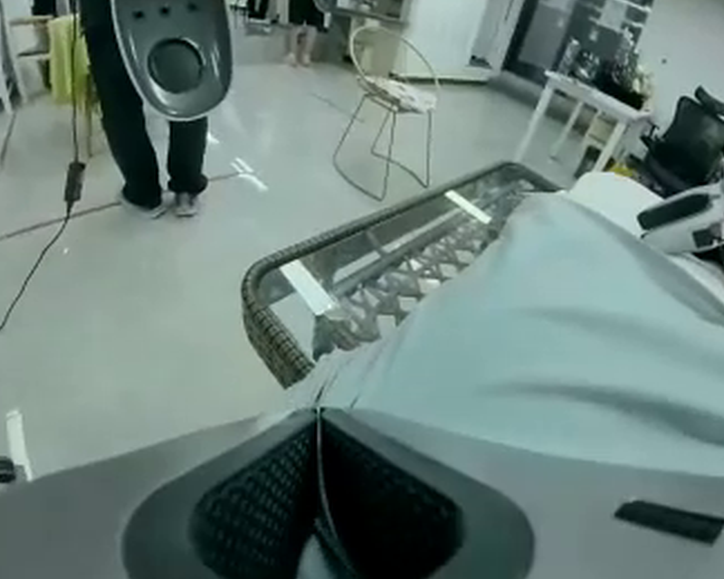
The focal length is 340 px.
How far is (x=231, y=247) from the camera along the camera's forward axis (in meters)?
1.214

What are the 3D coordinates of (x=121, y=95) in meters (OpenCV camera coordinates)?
(-0.767, -0.615, 0.808)

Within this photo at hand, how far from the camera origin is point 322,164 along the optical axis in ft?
5.855

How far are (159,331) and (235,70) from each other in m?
2.955

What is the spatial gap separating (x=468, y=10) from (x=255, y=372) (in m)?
4.806

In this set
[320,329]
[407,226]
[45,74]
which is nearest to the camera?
[320,329]

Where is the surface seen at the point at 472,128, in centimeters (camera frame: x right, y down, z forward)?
(107.0, -147.9, 289.9)

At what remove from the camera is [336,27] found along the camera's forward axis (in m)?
3.358

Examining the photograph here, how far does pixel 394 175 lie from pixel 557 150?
2.098 meters

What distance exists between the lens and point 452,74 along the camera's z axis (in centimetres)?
406.7

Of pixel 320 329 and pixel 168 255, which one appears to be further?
pixel 168 255

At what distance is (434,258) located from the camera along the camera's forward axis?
0.397m

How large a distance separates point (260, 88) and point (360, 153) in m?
1.297

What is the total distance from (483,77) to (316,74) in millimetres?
3054

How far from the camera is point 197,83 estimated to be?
2.473ft

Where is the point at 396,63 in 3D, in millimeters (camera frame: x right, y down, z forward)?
(466, -2615, 3424)

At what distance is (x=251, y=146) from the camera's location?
68.73 inches

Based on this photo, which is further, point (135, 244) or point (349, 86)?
point (349, 86)

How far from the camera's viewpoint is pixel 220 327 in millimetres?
990

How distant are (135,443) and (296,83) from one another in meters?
3.039

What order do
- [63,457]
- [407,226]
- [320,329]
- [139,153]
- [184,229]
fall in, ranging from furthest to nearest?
[184,229], [139,153], [63,457], [407,226], [320,329]

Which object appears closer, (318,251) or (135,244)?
(318,251)

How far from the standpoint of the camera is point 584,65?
191.4cm
